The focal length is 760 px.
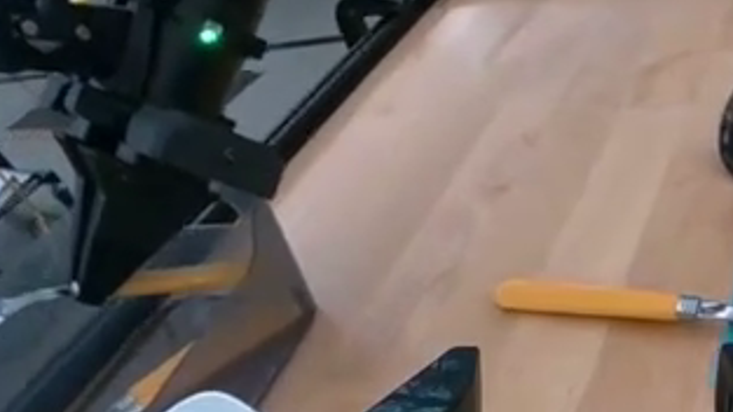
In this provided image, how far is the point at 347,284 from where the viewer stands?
0.45 metres

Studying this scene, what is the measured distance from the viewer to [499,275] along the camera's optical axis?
395 millimetres

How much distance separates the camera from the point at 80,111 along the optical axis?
0.35 meters

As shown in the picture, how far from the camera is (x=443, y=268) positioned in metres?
0.42

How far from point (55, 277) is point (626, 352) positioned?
294 millimetres

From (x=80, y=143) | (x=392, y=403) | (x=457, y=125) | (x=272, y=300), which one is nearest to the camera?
(x=392, y=403)

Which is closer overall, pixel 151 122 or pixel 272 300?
pixel 151 122

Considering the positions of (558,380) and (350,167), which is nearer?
(558,380)

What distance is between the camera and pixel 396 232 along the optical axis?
0.47 meters

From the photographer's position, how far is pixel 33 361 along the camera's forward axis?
0.46 m

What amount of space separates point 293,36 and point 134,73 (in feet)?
10.48

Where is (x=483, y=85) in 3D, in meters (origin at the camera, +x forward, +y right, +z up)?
(0.579, 0.090, 0.092)

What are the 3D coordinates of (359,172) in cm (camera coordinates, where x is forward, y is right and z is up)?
(55.0, -0.3, 2.3)

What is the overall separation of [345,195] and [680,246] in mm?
244

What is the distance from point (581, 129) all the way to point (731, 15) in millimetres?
156

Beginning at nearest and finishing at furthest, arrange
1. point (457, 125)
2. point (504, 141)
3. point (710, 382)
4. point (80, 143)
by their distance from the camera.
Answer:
1. point (710, 382)
2. point (80, 143)
3. point (504, 141)
4. point (457, 125)

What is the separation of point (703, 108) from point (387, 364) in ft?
0.80

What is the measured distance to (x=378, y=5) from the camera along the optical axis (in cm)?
73.4

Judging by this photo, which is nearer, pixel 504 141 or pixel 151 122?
pixel 151 122

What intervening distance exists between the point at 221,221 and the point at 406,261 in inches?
4.03

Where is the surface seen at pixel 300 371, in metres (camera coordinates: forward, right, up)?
(0.402, -0.032, -0.086)

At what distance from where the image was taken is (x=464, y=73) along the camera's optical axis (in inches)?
23.92

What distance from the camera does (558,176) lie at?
1.455 ft
